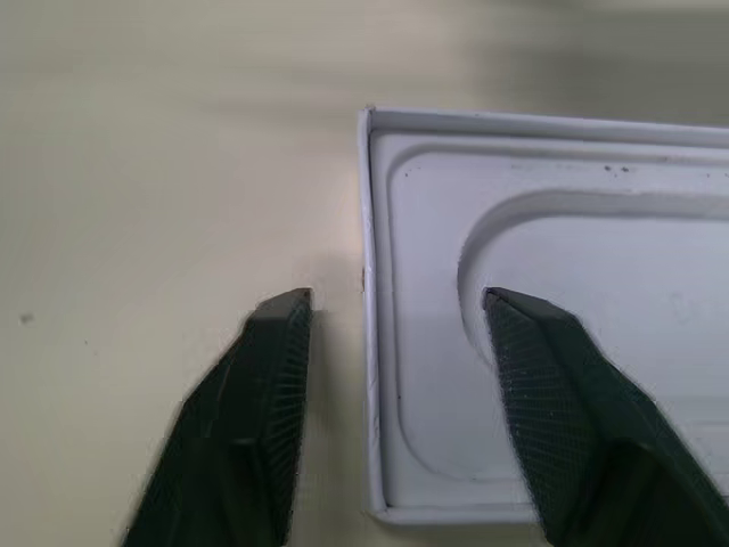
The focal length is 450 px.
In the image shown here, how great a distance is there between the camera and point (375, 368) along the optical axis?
9.7 centimetres

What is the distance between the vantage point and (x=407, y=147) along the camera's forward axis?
0.118 m

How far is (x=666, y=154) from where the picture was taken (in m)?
0.127

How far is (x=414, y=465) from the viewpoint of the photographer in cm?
9.0

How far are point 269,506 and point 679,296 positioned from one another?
11.6cm

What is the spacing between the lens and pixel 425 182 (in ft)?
0.380

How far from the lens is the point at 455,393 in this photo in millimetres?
98

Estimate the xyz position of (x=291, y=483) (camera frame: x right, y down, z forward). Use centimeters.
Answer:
(-1.1, 3.4, 7.2)

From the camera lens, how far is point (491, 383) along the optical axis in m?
0.101

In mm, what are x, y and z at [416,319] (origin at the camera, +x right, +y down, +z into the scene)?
(13, 11, 104)

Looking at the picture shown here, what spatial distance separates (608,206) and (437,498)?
9.2 cm

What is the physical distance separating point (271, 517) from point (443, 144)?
3.77 inches

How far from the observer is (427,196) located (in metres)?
0.114

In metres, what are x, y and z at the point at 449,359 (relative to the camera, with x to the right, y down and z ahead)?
(0.020, 0.019, 0.101)

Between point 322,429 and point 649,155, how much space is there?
11.7cm

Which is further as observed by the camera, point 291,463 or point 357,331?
point 357,331

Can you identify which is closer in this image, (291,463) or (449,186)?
(291,463)

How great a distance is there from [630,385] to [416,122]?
0.082m

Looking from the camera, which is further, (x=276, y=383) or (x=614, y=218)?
(x=614, y=218)

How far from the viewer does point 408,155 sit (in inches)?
4.63
